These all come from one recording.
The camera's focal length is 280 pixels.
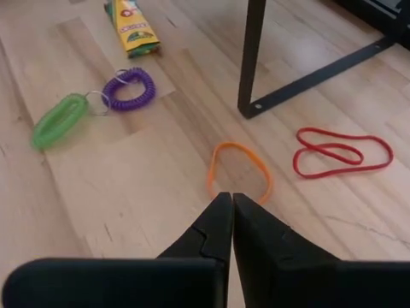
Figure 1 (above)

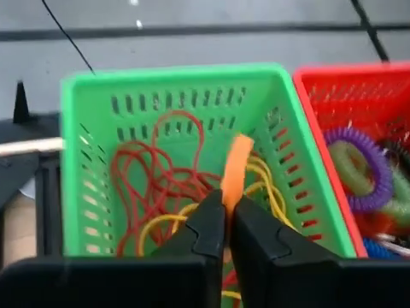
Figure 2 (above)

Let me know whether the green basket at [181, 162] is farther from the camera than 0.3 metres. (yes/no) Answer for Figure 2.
No
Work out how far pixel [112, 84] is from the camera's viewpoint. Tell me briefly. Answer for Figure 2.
I'd say 0.131 metres.
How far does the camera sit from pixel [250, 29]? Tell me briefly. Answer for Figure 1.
About 0.185 metres from the camera.
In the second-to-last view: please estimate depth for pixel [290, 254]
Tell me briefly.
Close to 0.060 metres.
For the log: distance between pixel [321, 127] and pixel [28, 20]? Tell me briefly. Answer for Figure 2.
About 1.699 metres, straight-line.
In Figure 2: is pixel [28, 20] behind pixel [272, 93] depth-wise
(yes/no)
Yes
